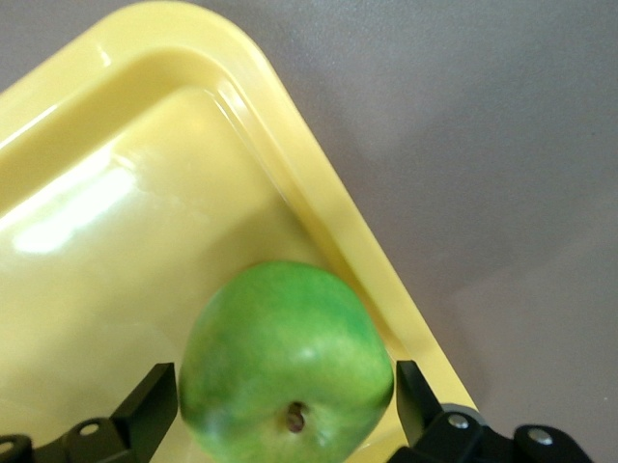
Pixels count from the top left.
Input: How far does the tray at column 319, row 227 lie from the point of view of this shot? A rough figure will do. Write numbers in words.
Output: Fifteen centimetres.
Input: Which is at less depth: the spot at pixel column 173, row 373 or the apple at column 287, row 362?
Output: The apple at column 287, row 362.
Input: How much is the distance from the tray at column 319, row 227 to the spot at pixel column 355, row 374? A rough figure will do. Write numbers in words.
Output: Six centimetres.
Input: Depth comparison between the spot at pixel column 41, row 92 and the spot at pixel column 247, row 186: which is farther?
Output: The spot at pixel column 247, row 186.
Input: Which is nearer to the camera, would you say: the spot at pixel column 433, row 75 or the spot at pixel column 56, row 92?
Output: The spot at pixel column 56, row 92.
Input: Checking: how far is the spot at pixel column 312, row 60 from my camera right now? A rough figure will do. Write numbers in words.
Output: Fifteen centimetres.
